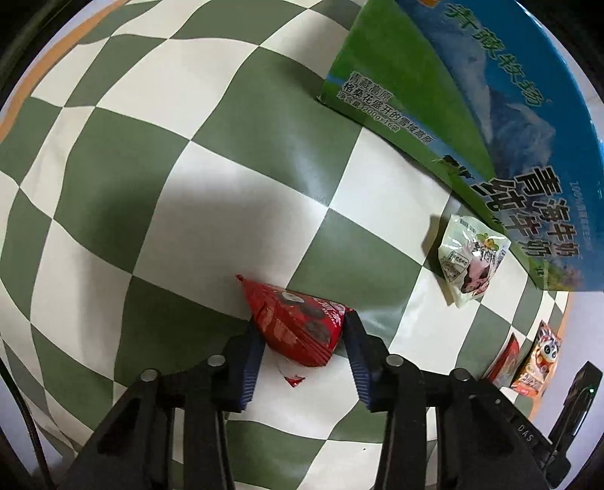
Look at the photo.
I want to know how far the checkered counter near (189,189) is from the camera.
about 98 mm
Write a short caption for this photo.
A black gripper holds a small red wrapped packet over a green and white checkered surface.
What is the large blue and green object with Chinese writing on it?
a printed carton or package
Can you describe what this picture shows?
A black two-fingered gripper is at a small red packet on a green and white checkered surface, with a blue and green package and a few other small wrapped packets to the right.
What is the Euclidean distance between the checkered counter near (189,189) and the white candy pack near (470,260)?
about 166 mm
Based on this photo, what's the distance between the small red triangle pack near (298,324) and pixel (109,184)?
about 119 mm
